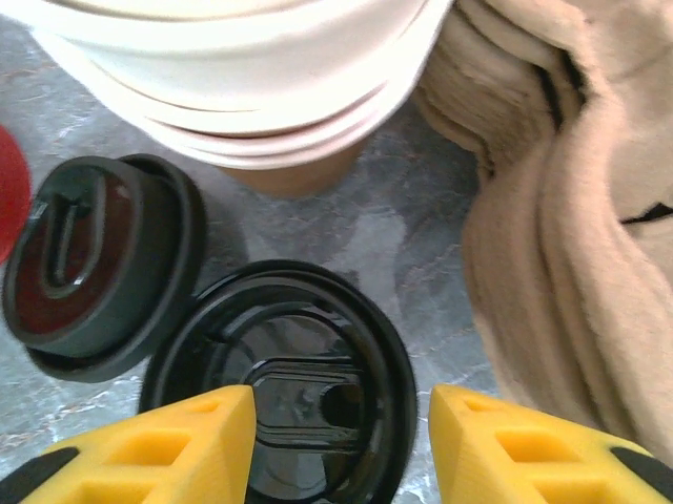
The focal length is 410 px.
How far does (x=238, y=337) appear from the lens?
15.4 centimetres

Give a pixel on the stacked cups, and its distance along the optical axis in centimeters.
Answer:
[242,95], 6.7 centimeters

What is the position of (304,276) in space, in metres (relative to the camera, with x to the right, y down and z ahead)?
(-0.013, 0.010, 0.150)

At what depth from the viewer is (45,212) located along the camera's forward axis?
6.30 inches

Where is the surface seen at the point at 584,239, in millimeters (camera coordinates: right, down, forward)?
(48, -2, 80)

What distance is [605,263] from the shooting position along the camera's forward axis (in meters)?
0.079

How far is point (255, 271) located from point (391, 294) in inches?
2.63

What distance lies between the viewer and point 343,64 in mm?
68

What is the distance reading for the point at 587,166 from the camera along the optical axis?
8.3cm

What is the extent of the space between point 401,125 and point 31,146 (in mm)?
172

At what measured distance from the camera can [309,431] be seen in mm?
145

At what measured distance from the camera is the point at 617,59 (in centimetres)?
9.4

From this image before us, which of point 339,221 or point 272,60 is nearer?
point 272,60

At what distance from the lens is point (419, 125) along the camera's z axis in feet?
0.641

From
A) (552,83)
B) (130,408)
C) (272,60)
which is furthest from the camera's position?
(130,408)

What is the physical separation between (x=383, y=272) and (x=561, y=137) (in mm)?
103

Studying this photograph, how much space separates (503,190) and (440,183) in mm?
77
